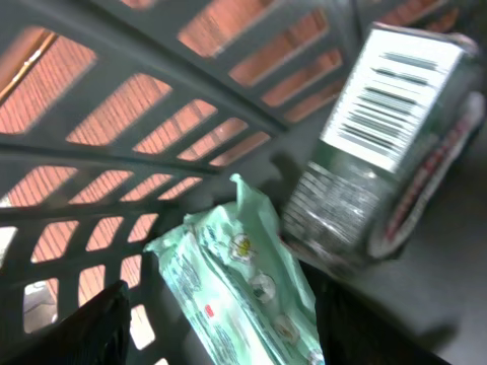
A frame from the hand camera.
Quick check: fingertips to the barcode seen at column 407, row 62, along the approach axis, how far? 0.5 in
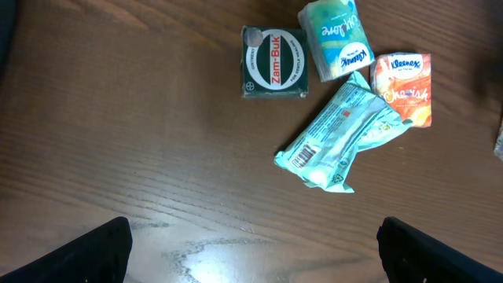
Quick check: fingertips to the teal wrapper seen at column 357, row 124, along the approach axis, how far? 6.0 in
